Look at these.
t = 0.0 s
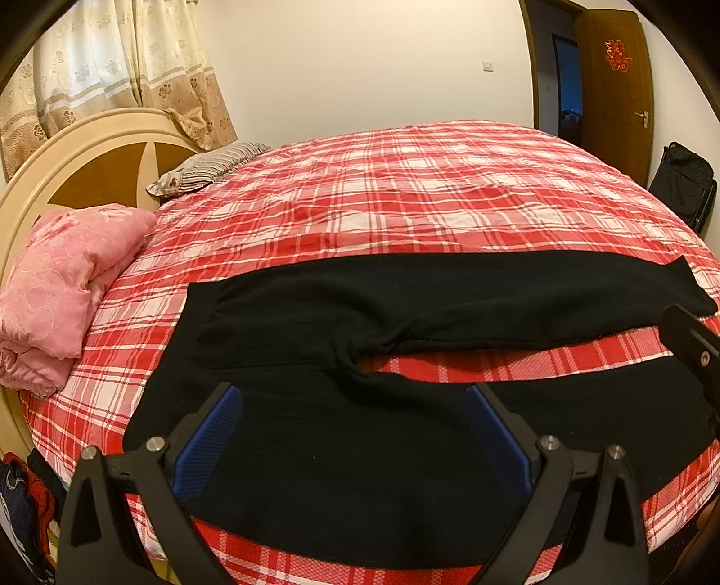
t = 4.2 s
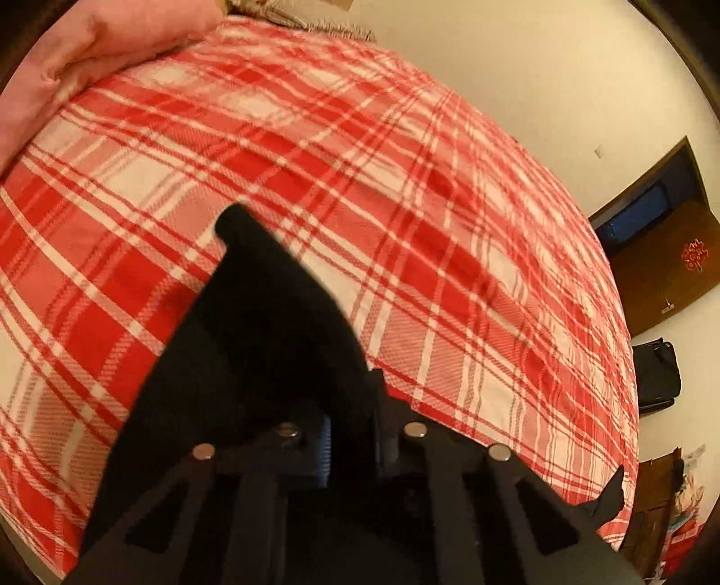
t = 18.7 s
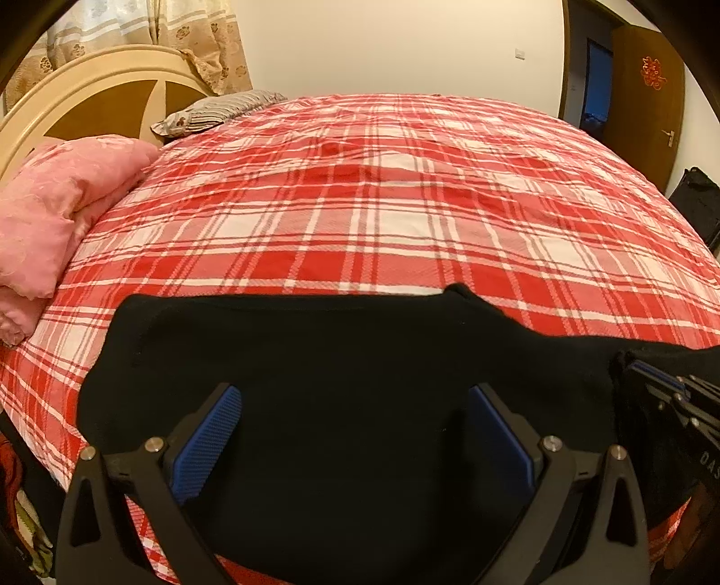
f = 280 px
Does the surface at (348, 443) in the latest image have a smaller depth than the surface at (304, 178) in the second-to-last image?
Yes.

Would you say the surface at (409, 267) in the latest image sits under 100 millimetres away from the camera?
No.

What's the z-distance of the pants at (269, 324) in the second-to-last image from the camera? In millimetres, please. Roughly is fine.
124 millimetres.

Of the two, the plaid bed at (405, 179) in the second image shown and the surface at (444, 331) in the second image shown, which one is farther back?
The plaid bed at (405, 179) in the second image shown.

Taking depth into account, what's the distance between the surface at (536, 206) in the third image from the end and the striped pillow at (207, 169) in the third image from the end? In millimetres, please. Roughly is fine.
1165 millimetres.

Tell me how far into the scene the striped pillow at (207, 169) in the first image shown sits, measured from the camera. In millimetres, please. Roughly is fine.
945 millimetres.

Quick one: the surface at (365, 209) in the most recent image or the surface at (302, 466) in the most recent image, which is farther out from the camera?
The surface at (365, 209) in the most recent image.

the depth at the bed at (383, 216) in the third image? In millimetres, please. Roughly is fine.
245 millimetres.

